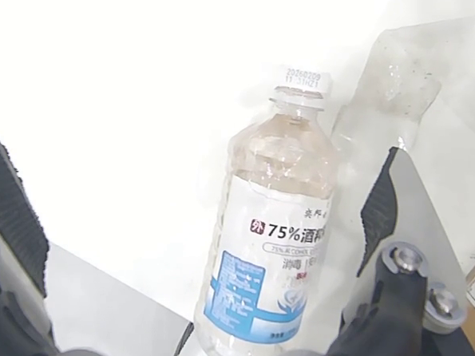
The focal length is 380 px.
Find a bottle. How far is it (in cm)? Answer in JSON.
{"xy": [281, 180], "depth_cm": 19.9}
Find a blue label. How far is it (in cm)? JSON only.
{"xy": [231, 300], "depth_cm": 21.4}
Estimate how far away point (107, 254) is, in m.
0.304
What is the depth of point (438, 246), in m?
0.093
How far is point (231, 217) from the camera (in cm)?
21.1
